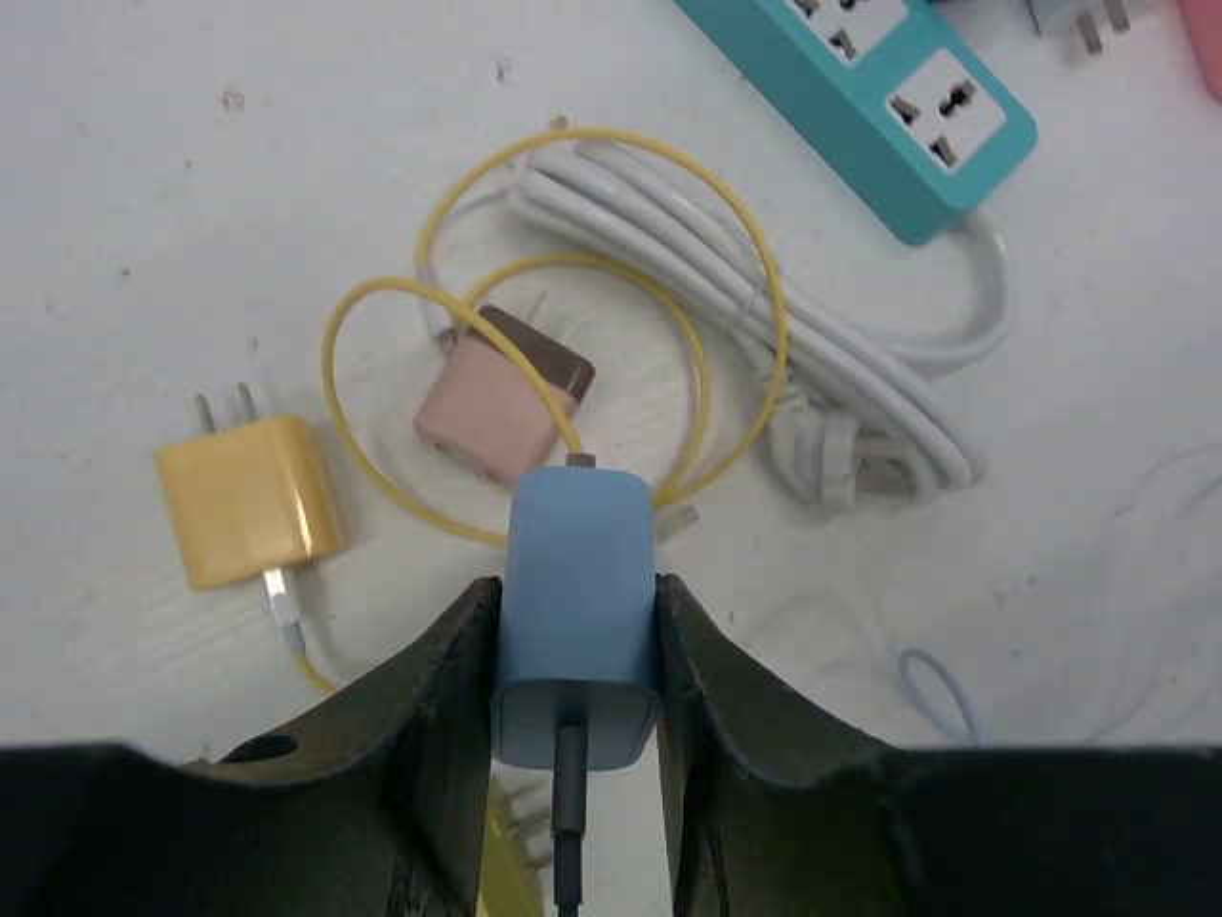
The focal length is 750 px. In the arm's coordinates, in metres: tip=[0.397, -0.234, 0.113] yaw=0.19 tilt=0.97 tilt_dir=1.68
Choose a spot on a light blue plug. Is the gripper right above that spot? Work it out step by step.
Light blue plug: at (579, 631)
Where the gripper would land: (582, 587)
Gap right in the image ≈ -0.002 m
Gap up in the image ≈ -0.007 m
Image right, in the arm's axes = (cos(yaw), sin(yaw)) = (cos(0.19), sin(0.19)) = (0.982, 0.189)
Image up, in the arm's axes = (-sin(yaw), cos(yaw)) = (-0.189, 0.982)
Move = gap right * image right + gap up * image up = -0.002 * (0.982, 0.189) + (-0.007) * (-0.189, 0.982) = (-0.001, -0.007) m
Target = tip + move = (0.397, -0.234) + (-0.001, -0.007) = (0.396, -0.241) m
Distance to move = sqrt((-0.001)^2 + (-0.007)^2) = 0.007 m
Lined up (within 0.02 m)? 0.007 < 0.02, so yes
